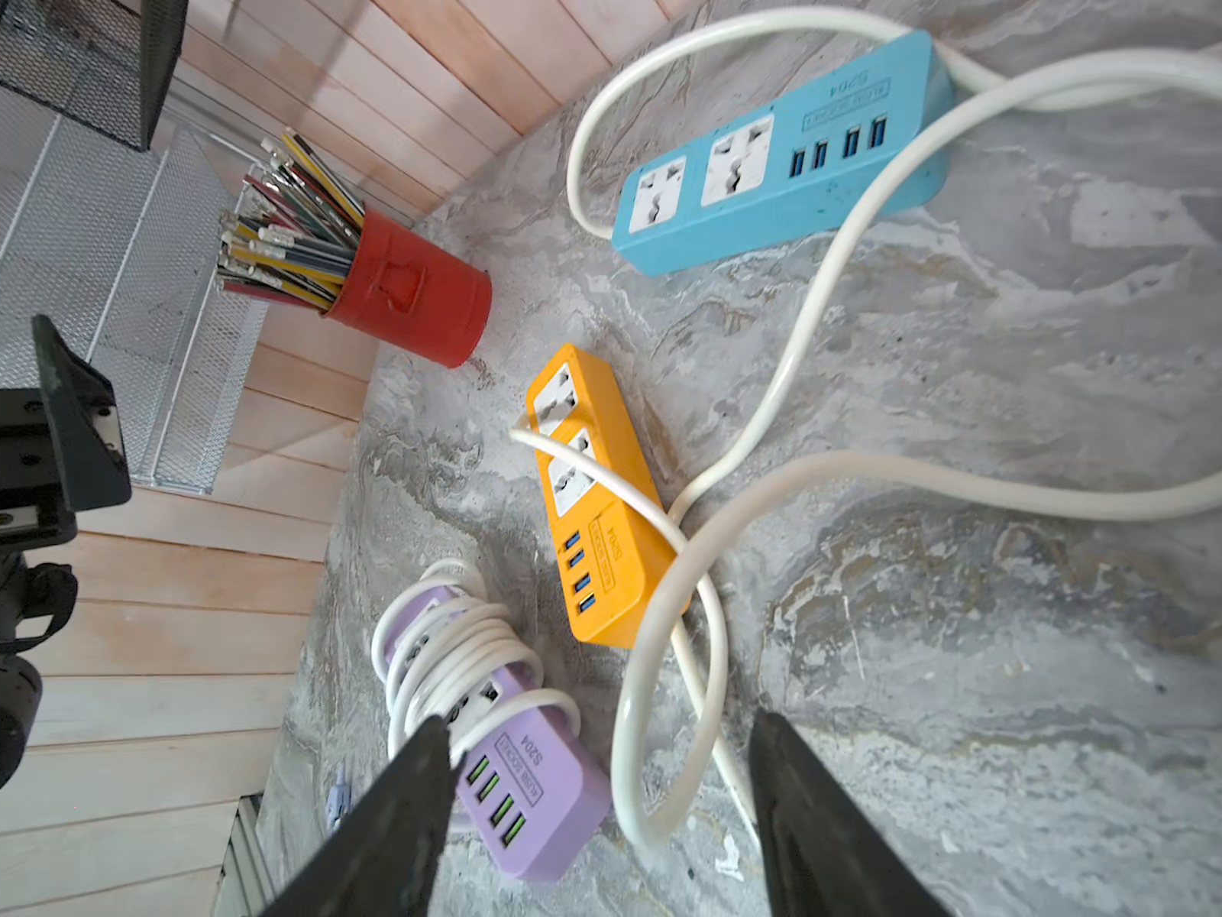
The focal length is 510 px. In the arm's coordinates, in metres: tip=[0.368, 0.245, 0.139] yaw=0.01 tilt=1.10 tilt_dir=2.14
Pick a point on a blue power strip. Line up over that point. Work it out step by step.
Blue power strip: at (766, 183)
Going straight down, the gripper lands at: (870, 717)
Error right in the image ≈ 0.007 m (as if seen from straight overhead; perspective puts the point's pixel left of the landing spot)
Error up in the image ≈ 0.195 m
Image right, in the arm's axes = (cos(yaw), sin(yaw)) = (cos(0.01), sin(0.01)) = (1.000, 0.010)
Image up, in the arm's axes = (-sin(yaw), cos(yaw)) = (-0.010, 1.000)
Move = error right * image right + error up * image up = 0.007 * (1.000, 0.010) + 0.195 * (-0.010, 1.000) = (0.005, 0.195) m
Goal = tip + move = (0.368, 0.245) + (0.005, 0.195) = (0.373, 0.440) m
Length of the move = sqrt(0.005^2 + 0.195^2) = 0.195 m
Lined up already (within 0.02 m)? 0.195 >= 0.02, so no
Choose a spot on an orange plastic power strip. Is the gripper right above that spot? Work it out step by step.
Orange plastic power strip: at (613, 552)
Going straight down, the gripper lands at: (870, 717)
Error right in the image ≈ -0.084 m
Error up in the image ≈ 0.059 m
Image right, in the arm's axes = (cos(yaw), sin(yaw)) = (cos(0.01), sin(0.01)) = (1.000, 0.010)
Image up, in the arm's axes = (-sin(yaw), cos(yaw)) = (-0.010, 1.000)
Move = error right * image right + error up * image up = -0.084 * (1.000, 0.010) + 0.059 * (-0.010, 1.000) = (-0.085, 0.058) m
Goal = tip + move = (0.368, 0.245) + (-0.085, 0.058) = (0.283, 0.303) m
Length of the move = sqrt((-0.085)^2 + 0.058^2) = 0.103 m
Lined up (within 0.02 m)? 0.103 >= 0.02, so no
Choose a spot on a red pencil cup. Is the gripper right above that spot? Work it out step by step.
Red pencil cup: at (415, 297)
Going straight down, the gripper lands at: (870, 717)
Error right in the image ≈ -0.274 m
Error up in the image ≈ 0.275 m
Image right, in the arm's axes = (cos(yaw), sin(yaw)) = (cos(0.01), sin(0.01)) = (1.000, 0.010)
Image up, in the arm's axes = (-sin(yaw), cos(yaw)) = (-0.010, 1.000)
Move = error right * image right + error up * image up = -0.274 * (1.000, 0.010) + 0.275 * (-0.010, 1.000) = (-0.277, 0.272) m
Goal = tip + move = (0.368, 0.245) + (-0.277, 0.272) = (0.091, 0.517) m
Length of the move = sqrt((-0.277)^2 + 0.272^2) = 0.388 m
Lined up (within 0.02 m)? 0.388 >= 0.02, so no
